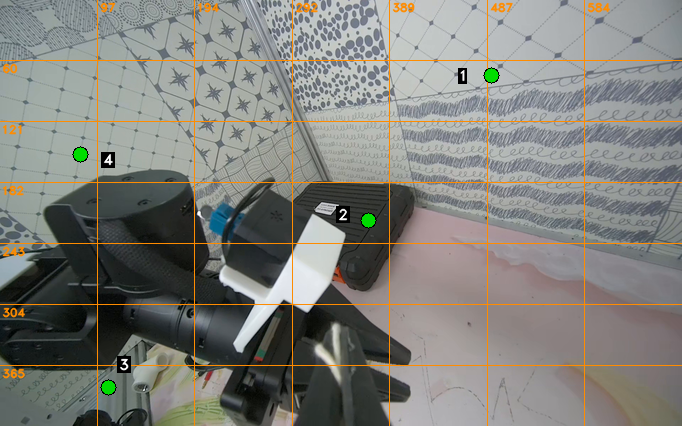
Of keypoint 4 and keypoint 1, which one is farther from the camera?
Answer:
Looks like keypoint 4.
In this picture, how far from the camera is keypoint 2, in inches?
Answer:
Maybe 22.0 inches.
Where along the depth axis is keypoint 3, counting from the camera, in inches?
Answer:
Estimated at 22.3 inches.
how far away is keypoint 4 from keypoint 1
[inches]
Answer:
Around 32.4 inches.
